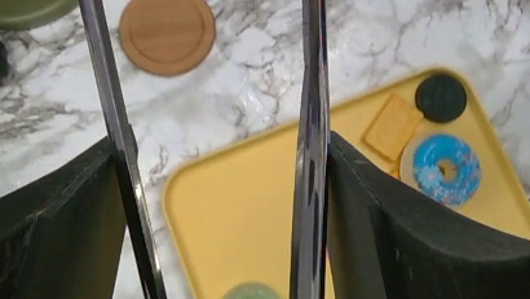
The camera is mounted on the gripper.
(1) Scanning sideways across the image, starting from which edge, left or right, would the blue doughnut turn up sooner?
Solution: Right.
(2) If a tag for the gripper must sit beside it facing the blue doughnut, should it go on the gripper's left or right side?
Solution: Right.
